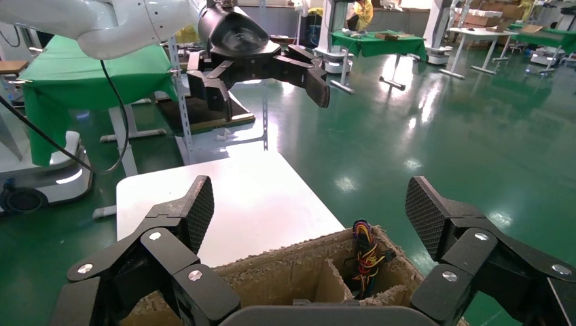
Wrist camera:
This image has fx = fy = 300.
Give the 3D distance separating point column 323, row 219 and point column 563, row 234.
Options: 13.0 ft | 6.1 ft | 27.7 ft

6.1 ft

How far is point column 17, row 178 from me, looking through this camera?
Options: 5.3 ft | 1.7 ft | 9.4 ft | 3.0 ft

5.3 ft

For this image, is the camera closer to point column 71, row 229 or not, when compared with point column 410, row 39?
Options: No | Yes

Yes

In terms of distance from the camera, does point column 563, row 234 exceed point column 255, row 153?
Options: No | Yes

Yes

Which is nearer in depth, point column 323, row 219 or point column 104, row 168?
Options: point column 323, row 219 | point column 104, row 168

point column 323, row 219

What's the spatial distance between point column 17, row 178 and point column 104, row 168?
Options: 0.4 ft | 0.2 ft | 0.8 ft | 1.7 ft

1.7 ft

